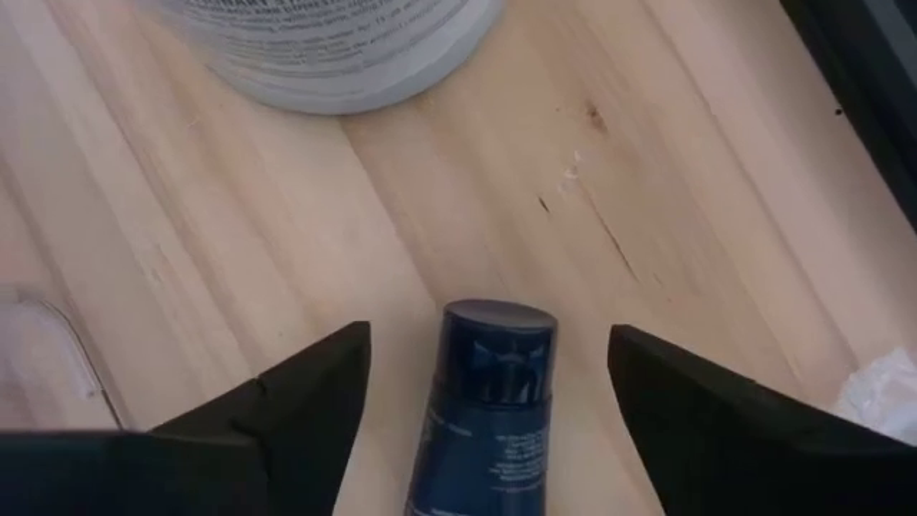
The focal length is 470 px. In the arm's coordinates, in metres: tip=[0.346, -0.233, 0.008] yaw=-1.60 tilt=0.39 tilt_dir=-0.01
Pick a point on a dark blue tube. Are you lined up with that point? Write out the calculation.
Dark blue tube: pixel (486, 409)
Going straight down, the gripper lands at: (499, 340)
Gap right in the picture ≈ -0.004 m
Gap up in the picture ≈ -0.015 m
Picture right, in the arm's axes = (cos(yaw), sin(yaw)) = (cos(-1.60), sin(-1.60)) = (-0.029, -1.000)
Picture up, in the arm's axes = (-sin(yaw), cos(yaw)) = (1.000, -0.029)
Move = gap right × picture right + gap up × picture up = -0.004 × (-0.029, -1.000) + (-0.015) × (1.000, -0.029) = (-0.015, 0.004) m
Target = tip + move = (0.346, -0.233) + (-0.015, 0.004) = (0.331, -0.229) m
Distance to move = √((-0.015)² + 0.004²) = 0.016 m
Lined up (within 0.02 m)? 0.016 < 0.02, so yes
